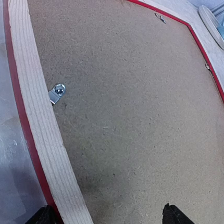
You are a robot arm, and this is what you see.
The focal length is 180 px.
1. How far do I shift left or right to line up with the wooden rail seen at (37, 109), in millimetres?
40 millimetres left
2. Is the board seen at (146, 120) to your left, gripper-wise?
No
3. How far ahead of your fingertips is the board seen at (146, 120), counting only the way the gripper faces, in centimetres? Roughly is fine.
Approximately 8 centimetres
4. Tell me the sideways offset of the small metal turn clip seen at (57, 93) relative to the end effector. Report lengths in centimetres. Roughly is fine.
3 centimetres left
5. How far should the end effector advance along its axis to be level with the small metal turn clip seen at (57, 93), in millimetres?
Approximately 53 millimetres
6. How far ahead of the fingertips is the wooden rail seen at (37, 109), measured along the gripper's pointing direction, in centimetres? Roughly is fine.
Approximately 3 centimetres
